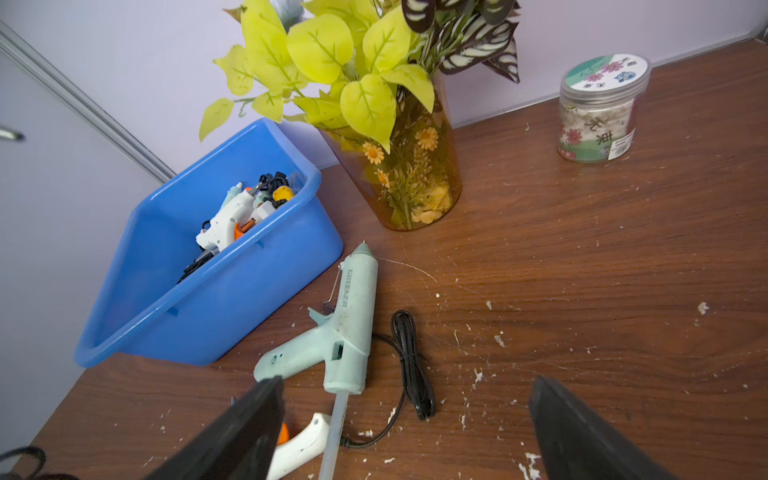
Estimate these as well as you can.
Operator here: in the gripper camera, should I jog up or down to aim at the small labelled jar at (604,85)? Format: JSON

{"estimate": "up"}

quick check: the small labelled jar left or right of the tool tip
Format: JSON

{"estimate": "right"}

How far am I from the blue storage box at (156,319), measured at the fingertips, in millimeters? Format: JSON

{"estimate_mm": 335}

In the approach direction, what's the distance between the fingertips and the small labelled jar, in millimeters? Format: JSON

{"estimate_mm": 272}

